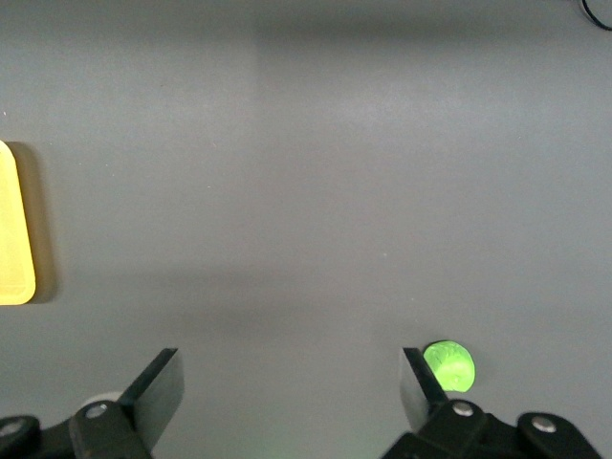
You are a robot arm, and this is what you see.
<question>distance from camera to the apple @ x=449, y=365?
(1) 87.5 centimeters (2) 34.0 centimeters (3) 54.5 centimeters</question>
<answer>3</answer>
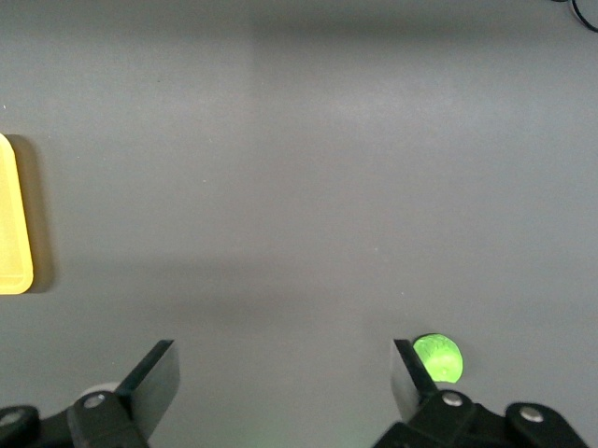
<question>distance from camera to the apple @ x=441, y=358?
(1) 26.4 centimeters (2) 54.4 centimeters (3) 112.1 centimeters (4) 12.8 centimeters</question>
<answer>2</answer>
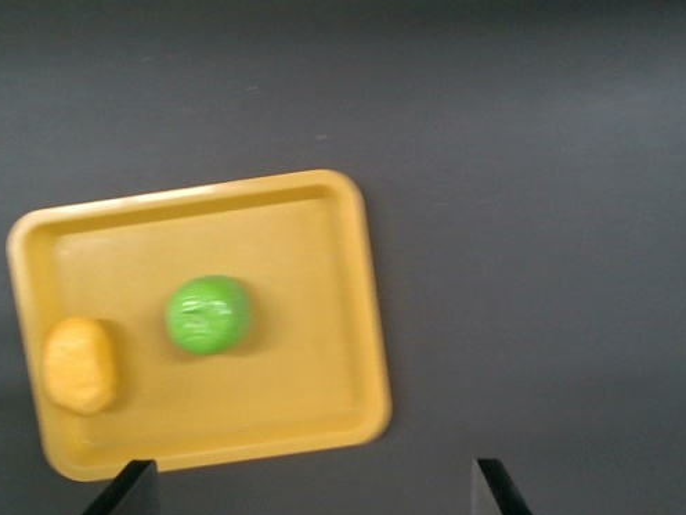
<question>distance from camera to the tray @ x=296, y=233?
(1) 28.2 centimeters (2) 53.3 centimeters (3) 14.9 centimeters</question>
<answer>2</answer>
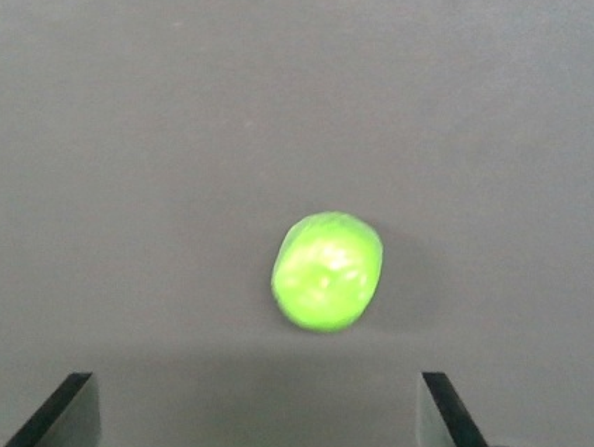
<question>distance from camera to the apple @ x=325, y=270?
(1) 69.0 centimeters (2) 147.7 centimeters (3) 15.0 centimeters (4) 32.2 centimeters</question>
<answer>4</answer>
